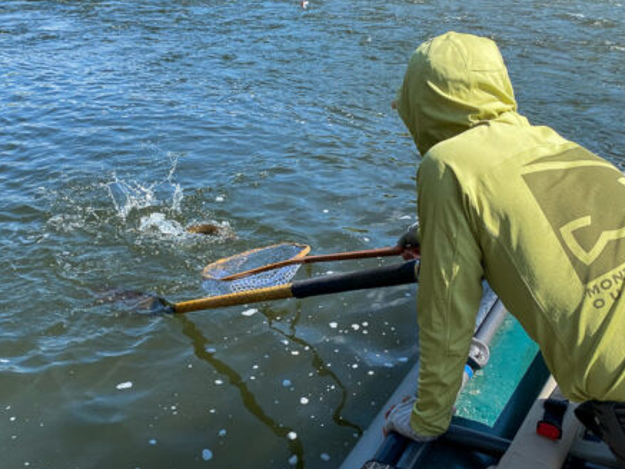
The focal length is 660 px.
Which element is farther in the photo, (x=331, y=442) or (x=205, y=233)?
(x=205, y=233)

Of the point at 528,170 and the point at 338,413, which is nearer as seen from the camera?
the point at 528,170

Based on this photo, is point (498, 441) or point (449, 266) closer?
point (449, 266)

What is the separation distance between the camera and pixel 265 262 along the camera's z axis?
219 inches

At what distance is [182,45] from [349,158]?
7.73 meters

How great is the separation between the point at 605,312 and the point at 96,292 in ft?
14.3

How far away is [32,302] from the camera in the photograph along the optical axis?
5.24 metres

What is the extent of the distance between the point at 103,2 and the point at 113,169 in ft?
48.7

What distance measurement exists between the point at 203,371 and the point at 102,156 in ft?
14.7

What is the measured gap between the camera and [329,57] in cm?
1307

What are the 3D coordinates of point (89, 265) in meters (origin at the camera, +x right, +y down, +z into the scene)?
(-1.97, 0.27, 5.74)

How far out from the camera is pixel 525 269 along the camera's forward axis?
1.94 metres

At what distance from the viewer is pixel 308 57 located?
1308cm

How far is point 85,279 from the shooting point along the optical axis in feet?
18.2

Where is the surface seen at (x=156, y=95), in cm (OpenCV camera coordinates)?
(-257, -229, 1073)

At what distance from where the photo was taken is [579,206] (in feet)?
6.25

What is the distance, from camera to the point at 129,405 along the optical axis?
13.9 ft

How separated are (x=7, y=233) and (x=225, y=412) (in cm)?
338

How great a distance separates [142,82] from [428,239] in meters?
10.3

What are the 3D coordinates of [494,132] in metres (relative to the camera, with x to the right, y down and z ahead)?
(0.56, -0.31, 2.04)

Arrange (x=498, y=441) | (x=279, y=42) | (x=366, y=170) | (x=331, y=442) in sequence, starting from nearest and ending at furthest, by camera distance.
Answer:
(x=498, y=441), (x=331, y=442), (x=366, y=170), (x=279, y=42)

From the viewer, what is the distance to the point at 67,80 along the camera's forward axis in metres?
11.5

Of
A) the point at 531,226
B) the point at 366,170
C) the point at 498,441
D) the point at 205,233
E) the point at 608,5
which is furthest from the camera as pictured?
the point at 608,5
